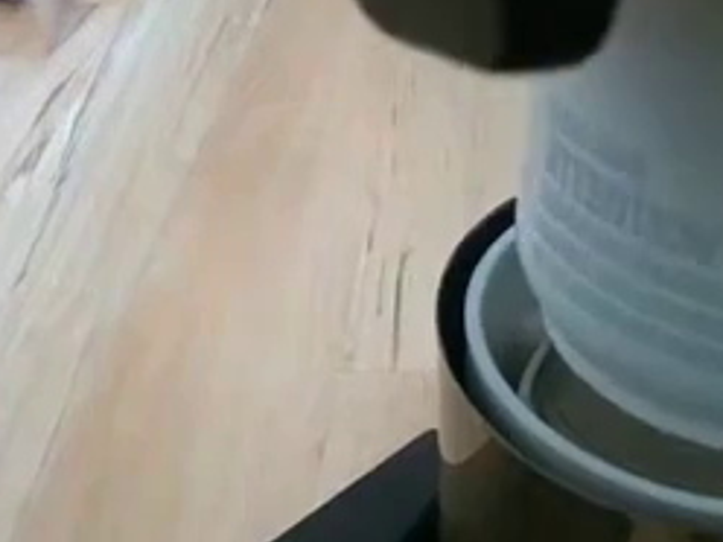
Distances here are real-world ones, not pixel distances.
Between pixel (327, 164) and pixel (234, 435), how far is it?
Answer:
approximately 3.6 inches
Which of pixel (234, 435) and pixel (173, 144) is the camera farther from?
Answer:
pixel (173, 144)
Give me the depth of pixel (613, 377).
Answer:
approximately 2.6 inches
What's the camera's distance to pixel (327, 164)?
Answer:
approximately 9.6 inches
In this image, which is closer: pixel (520, 389) or pixel (330, 260)?
Answer:
pixel (520, 389)
Estimate the distance from the camera to pixel (155, 228).
Answer:
approximately 8.9 inches
